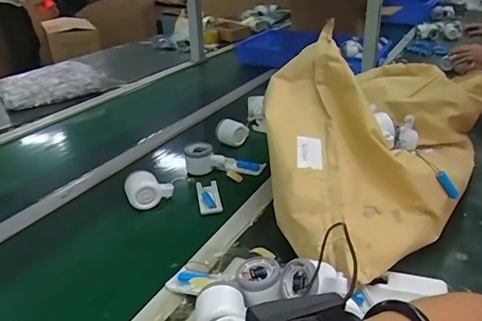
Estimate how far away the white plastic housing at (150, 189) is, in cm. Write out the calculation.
Edges: (124, 189), (174, 189)
True size ≈ 9.2 cm
Apparent size = 174 - 124 = 50 px
Focal length ≈ 430 px
Distance = focal length * true size / apparent size = 430 * 9.2 / 50 = 79.1 cm
